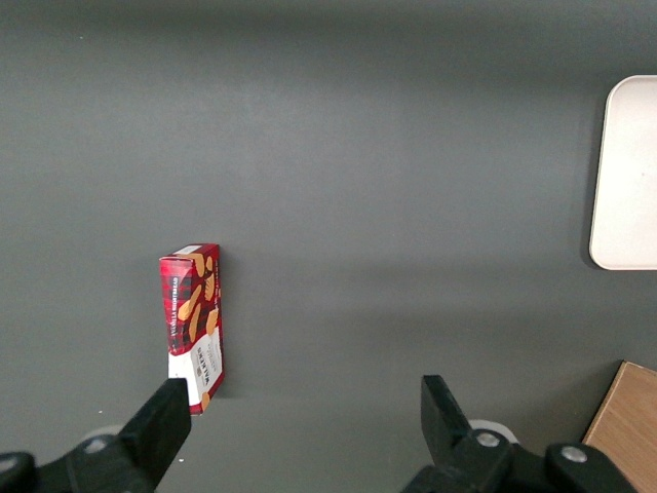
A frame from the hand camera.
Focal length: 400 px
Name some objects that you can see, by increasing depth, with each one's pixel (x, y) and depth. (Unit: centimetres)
red cookie box: [190, 275]; 45.4 cm
brown wooden block: [624, 427]; 53.2 cm
white tray: [624, 221]; 54.2 cm

